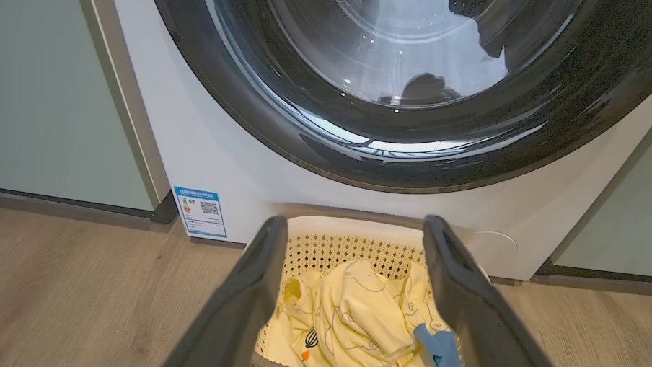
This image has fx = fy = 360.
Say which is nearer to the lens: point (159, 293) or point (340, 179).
point (340, 179)
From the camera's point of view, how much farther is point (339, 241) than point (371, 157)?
12.5 cm
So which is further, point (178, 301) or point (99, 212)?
point (99, 212)
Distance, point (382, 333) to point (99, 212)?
58.1 cm
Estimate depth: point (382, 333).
39.9 cm
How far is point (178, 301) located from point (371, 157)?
38.5 cm
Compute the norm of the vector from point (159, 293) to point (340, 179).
36.1 cm
